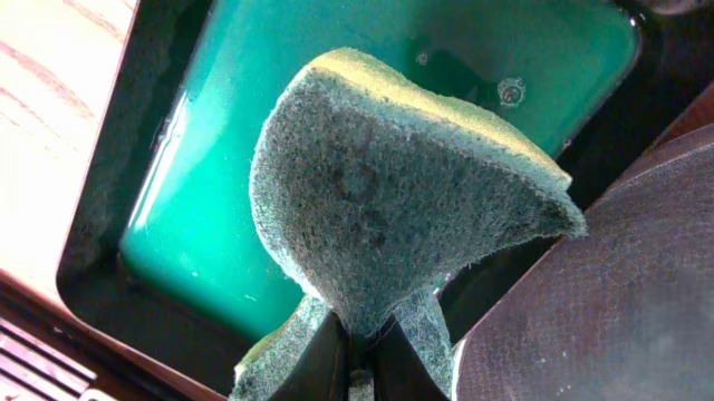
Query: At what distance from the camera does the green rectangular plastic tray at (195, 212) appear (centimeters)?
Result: Roughly 21.2 centimeters from the viewpoint.
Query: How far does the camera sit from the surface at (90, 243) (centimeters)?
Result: 20.1 centimeters.
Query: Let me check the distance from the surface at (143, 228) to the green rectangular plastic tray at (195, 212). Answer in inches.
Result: Just about 1.5 inches.
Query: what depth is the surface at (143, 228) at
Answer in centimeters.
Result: Looks like 22.0 centimeters.
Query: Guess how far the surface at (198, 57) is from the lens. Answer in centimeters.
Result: 17.8 centimeters, roughly.
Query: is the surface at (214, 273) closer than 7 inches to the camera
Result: no
